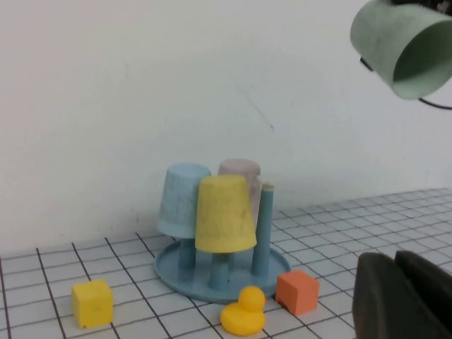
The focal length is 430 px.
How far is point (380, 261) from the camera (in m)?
0.105
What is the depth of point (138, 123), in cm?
69.0
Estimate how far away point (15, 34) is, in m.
0.568
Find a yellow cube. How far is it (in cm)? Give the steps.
Position in the image: (92, 296)
Edge pixels: (72, 304), (112, 304)
Span in pixels = 112 - 72 = 40 px
Actual span ≈ 4.3 cm
Distance = focal length × actual span / span in pixels = 430 × 4.3 / 40 = 46.2 cm
